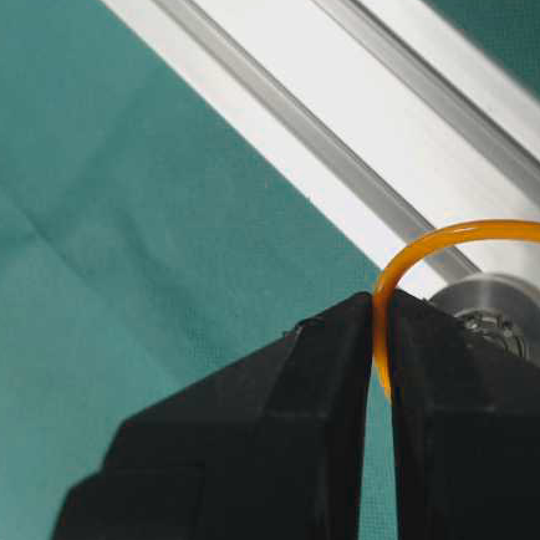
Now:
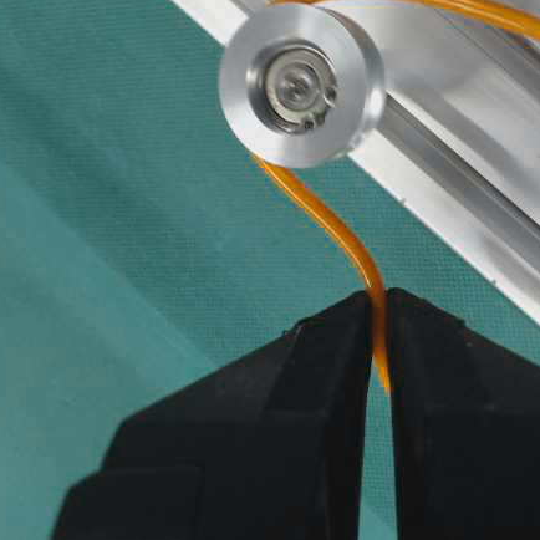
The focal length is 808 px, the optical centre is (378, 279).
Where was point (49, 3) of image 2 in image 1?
[205, 204]
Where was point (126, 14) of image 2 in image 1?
[278, 221]
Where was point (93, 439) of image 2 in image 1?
out of view
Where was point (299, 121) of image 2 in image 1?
hidden
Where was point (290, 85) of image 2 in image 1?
hidden
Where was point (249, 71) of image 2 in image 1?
hidden
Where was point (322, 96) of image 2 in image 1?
hidden
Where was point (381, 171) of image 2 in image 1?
hidden
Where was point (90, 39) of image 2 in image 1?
[241, 240]
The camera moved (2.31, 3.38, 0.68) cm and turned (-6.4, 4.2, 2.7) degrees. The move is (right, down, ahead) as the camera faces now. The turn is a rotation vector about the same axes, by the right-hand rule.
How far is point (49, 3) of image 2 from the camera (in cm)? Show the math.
In image 1: (205, 204)
Lens distortion: small
Corrected for the turn = (205, 204) rotated by (6.4, -4.2, -2.7) degrees = (133, 119)
Disparity in y = 119 − 3 = 116 px
Pixels from centre = 119 − 279 = -160 px
Depth = (focal length × move down − pixels from centre × move ahead) ÷ disparity = (808 × 3.38 − (-160) × 0.68) ÷ 116 = (2731.04 − (-108.8)) ÷ 116 = 2839.84 ÷ 116 = 24.5 cm
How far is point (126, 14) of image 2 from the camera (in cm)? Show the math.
In image 1: (278, 221)
Lens distortion: small
Corrected for the turn = (278, 221) rotated by (6.4, -4.2, -2.7) degrees = (210, 134)
Disparity in y = 134 − 14 = 120 px
Pixels from centre = 134 − 279 = -145 px
Depth = (focal length × move down − pixels from centre × move ahead) ÷ disparity = (808 × 3.38 − (-145) × 0.68) ÷ 120 = (2731.04 − (-98.6)) ÷ 120 = 2829.64 ÷ 120 = 23.6 cm
